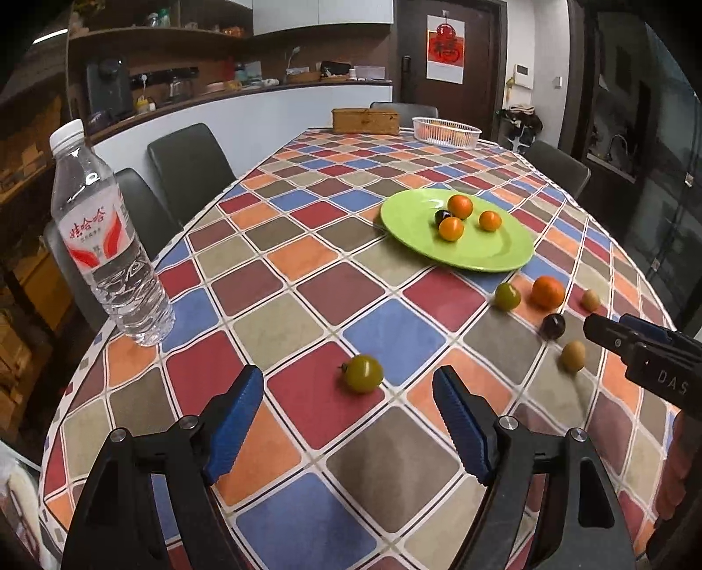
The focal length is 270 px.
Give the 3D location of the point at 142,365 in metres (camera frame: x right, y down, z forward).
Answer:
(-0.199, 0.065, 0.200)

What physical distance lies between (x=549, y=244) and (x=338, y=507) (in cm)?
45.0

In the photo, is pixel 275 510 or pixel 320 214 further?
pixel 320 214

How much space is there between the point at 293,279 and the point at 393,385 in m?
0.154

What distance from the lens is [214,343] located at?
22.2cm

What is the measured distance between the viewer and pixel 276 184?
19.53 inches

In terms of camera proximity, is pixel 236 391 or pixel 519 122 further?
pixel 519 122

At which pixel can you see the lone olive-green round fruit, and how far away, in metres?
[362,373], 0.182 metres

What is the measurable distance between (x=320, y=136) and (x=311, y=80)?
49.48 inches

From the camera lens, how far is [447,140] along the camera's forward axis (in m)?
0.761

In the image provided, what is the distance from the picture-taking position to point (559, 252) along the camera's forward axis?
32.8 cm

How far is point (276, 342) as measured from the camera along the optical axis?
8.86 inches

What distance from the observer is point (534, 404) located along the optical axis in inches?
6.73

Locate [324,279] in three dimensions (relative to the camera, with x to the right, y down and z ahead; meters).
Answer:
(-0.024, -0.020, 0.282)

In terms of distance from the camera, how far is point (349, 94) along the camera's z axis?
1547 millimetres

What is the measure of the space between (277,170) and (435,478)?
2.078 feet

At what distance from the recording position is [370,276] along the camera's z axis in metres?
0.285
